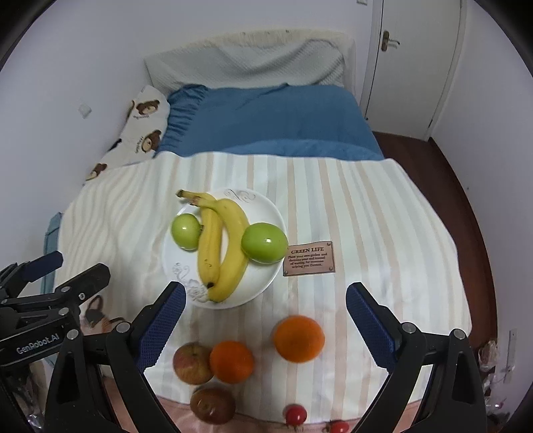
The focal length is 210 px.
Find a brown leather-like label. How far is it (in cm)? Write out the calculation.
Location: (308, 258)
Edges: (306, 243), (309, 275)
Size in pixels = √((309 − 306)² + (275 − 243)²) = 32 px
True size ≈ 4.6 cm
Depth = focal length × true size ÷ size in pixels = 210 × 4.6 ÷ 32 = 30.2 cm
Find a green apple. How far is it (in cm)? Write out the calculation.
Location: (265, 243)
Edges: (242, 236), (287, 250)
Size in pixels = √((287 − 242)² + (250 − 236)²) = 47 px
True size ≈ 6.1 cm
Depth = focal length × true size ÷ size in pixels = 210 × 6.1 ÷ 47 = 27.3 cm
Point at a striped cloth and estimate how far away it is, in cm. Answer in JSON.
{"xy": [366, 216], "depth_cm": 29.7}
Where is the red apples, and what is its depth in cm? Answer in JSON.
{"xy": [193, 363], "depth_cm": 21.6}
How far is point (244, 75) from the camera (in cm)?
118.2
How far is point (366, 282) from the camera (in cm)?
24.3
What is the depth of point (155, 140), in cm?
96.8
